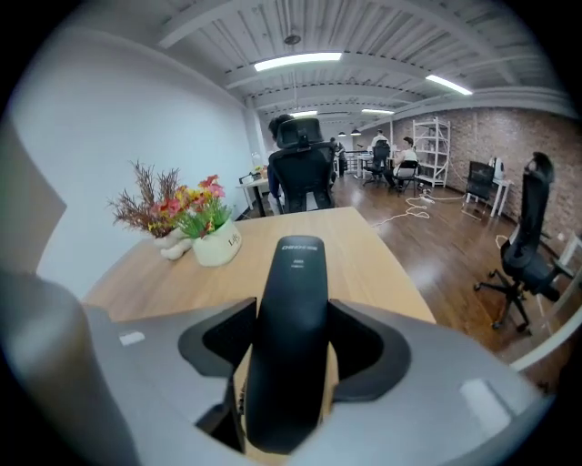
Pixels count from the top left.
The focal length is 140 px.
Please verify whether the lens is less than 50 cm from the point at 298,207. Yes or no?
no
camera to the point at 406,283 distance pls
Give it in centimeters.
17.4
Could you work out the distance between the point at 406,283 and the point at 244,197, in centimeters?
316.3
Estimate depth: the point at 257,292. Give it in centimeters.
21.6
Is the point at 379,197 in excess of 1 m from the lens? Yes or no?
yes
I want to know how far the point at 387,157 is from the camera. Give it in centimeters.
282.2
